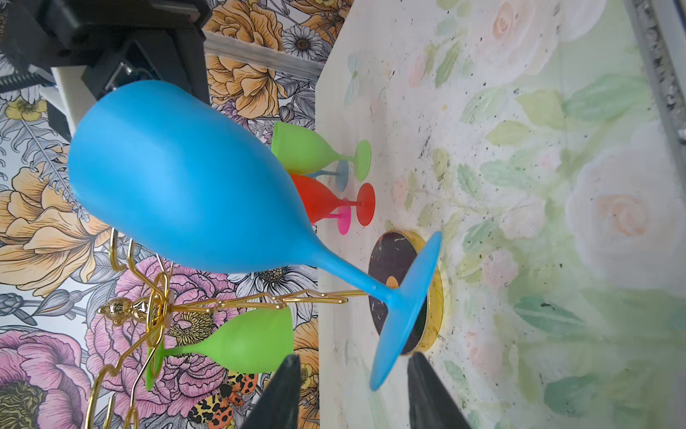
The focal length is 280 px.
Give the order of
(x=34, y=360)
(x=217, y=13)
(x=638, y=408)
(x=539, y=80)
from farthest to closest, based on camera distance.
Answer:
1. (x=217, y=13)
2. (x=34, y=360)
3. (x=539, y=80)
4. (x=638, y=408)

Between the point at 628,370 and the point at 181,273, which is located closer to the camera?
the point at 628,370

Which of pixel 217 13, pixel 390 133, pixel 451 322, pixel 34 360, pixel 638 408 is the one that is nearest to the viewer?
pixel 638 408

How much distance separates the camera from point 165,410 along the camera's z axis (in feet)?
2.067

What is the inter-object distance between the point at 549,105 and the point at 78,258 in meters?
0.854

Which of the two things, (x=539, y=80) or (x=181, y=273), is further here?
(x=181, y=273)

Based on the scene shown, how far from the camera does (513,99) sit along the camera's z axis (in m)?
0.252

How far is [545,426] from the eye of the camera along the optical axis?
0.707 ft

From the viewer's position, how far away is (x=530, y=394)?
0.228m

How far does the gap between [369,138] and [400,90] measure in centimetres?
11.4

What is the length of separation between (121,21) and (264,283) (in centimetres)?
66.1

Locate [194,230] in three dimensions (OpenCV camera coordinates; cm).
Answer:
(-6.6, 0.7, 13.1)

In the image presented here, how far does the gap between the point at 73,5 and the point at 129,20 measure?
22 mm

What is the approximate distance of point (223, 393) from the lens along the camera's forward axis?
0.671 meters

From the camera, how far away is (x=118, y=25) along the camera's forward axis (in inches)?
5.85

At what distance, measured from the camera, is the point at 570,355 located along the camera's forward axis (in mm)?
202

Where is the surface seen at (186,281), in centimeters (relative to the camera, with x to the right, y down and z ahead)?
(-36.9, 14.8, 69.1)

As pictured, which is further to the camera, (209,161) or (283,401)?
(209,161)

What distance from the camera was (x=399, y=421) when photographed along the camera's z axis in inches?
15.52

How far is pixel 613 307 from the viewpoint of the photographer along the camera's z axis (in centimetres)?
17.9

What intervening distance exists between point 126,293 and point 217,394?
29.2 cm

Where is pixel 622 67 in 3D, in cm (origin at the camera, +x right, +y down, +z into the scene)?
(18.7, -9.1, 17.9)

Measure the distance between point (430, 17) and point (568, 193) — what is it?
0.287 m
